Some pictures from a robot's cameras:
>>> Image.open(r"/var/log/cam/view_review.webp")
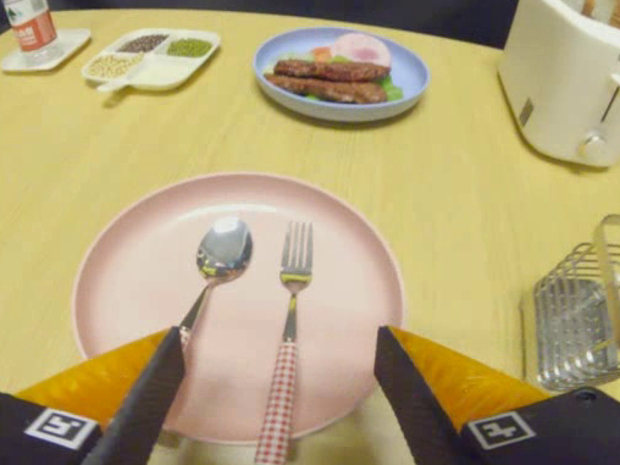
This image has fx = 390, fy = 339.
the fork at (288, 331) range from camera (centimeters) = 23
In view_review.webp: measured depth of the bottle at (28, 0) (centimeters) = 32
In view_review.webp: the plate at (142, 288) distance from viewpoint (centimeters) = 24
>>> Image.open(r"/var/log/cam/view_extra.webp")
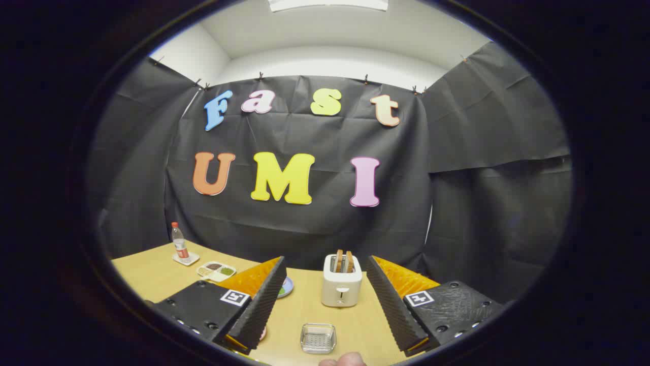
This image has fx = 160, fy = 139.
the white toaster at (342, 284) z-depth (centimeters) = 38
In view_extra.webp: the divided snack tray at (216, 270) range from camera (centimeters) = 47
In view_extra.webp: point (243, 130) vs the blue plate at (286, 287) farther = point (243, 130)
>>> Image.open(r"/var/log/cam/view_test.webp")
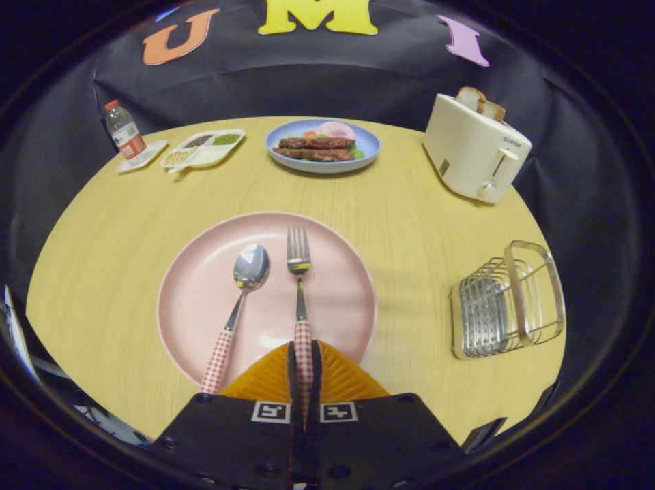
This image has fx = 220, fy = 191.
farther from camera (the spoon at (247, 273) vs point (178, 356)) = spoon at (247, 273)
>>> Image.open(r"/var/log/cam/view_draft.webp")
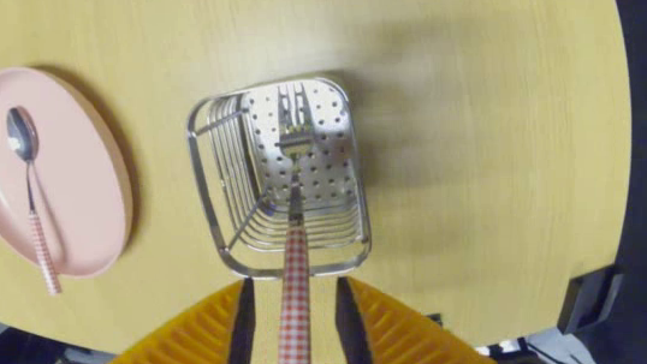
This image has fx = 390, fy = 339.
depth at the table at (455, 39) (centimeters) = 23
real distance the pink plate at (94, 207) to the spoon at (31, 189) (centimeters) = 8
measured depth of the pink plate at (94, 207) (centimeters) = 29
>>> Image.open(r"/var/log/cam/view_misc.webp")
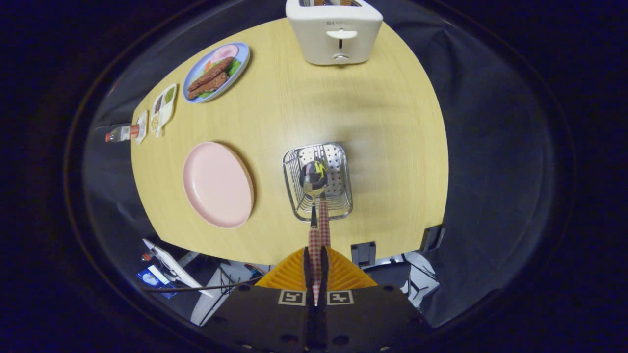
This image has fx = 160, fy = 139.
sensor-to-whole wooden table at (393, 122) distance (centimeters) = 25
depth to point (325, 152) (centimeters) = 27
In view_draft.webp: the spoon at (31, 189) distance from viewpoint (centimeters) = 29
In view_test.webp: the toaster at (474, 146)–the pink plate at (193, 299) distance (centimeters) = 41
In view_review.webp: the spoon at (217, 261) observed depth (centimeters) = 25
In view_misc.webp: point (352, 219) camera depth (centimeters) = 30
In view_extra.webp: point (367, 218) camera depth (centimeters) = 85
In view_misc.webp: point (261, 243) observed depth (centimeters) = 33
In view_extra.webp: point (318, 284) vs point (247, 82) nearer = point (318, 284)
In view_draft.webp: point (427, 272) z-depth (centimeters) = 30
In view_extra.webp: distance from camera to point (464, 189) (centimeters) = 58
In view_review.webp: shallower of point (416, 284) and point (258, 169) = point (416, 284)
